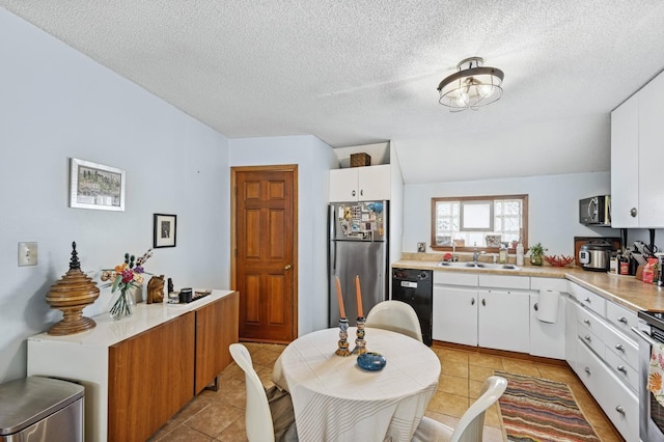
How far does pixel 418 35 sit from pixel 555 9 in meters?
0.63

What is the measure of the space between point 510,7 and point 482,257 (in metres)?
2.95

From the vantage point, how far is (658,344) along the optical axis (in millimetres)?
1473

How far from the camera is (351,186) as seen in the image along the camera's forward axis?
12.1ft

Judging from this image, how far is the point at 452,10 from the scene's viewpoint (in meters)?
1.45

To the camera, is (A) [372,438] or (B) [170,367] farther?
(B) [170,367]

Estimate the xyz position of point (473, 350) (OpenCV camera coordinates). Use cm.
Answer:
(154, 141, 327)

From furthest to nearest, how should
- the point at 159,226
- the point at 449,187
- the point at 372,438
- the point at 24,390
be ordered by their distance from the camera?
the point at 449,187
the point at 159,226
the point at 24,390
the point at 372,438

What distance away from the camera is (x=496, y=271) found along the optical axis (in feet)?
10.3

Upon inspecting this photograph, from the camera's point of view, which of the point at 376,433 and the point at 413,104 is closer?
the point at 376,433

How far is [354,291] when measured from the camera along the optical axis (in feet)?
11.7

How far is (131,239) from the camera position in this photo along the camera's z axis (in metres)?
2.28

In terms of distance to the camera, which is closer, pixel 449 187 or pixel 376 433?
pixel 376 433

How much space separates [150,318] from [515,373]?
3.12 meters

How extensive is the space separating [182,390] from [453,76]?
272cm

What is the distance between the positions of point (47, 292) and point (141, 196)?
89 cm

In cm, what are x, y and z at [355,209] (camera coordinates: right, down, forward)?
(28, -14, 358)

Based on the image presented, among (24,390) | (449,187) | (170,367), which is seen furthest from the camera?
(449,187)

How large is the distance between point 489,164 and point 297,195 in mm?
2311

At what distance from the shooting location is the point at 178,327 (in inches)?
79.0

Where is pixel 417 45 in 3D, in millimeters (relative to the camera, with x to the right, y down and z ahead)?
(493, -1013, 1728)

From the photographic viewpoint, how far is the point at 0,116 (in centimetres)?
151

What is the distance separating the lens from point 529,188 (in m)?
3.63
